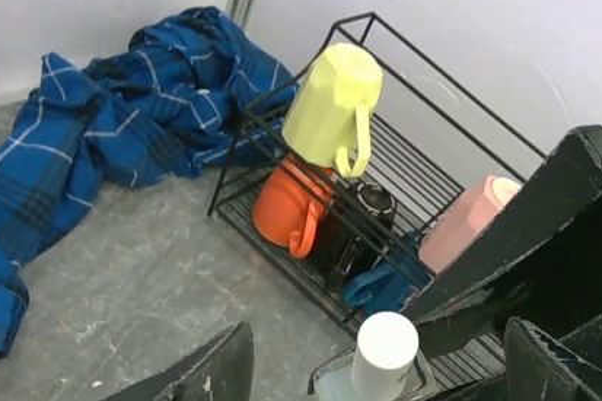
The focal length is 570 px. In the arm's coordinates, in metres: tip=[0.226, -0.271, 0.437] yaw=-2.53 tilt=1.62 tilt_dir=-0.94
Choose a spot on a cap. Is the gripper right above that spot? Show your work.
Cap: at (385, 356)
Where the gripper would land: (379, 335)
Error right in the image ≈ -0.001 m
Error up in the image ≈ -0.010 m
Image right, in the arm's axes = (cos(yaw), sin(yaw)) = (cos(-2.53), sin(-2.53)) = (-0.819, -0.574)
Image up, in the arm's axes = (-sin(yaw), cos(yaw)) = (0.574, -0.819)
Move = error right · image right + error up · image up = -0.001 · (-0.819, -0.574) + (-0.010) · (0.574, -0.819) = (-0.005, 0.009) m
Goal = tip + move = (0.226, -0.271) + (-0.005, 0.009) = (0.221, -0.262) m
Length of the move = √((-0.005)² + 0.009²) = 0.010 m
Lined up (within 0.02 m)? 0.010 < 0.02, so yes
